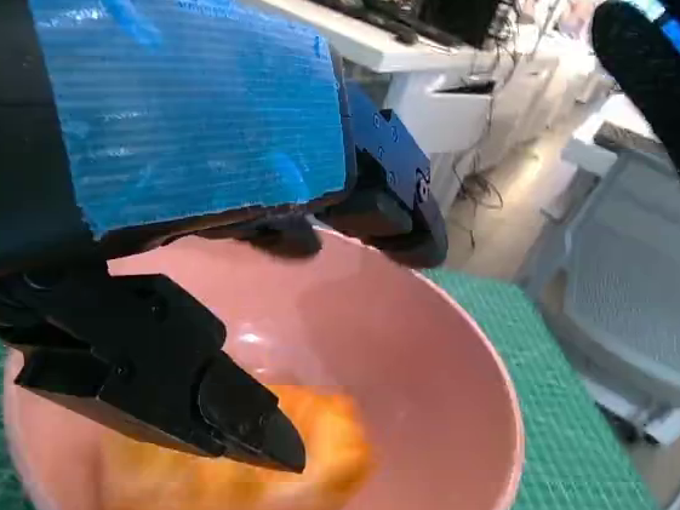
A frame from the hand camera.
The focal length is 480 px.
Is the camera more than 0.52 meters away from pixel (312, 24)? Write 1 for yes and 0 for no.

1

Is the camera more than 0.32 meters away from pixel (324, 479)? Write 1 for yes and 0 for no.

0

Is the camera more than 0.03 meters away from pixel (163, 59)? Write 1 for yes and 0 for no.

1

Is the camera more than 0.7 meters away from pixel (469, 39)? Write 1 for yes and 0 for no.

1

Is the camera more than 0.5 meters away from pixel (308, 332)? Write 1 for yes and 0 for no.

0

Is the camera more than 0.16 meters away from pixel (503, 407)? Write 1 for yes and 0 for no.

1

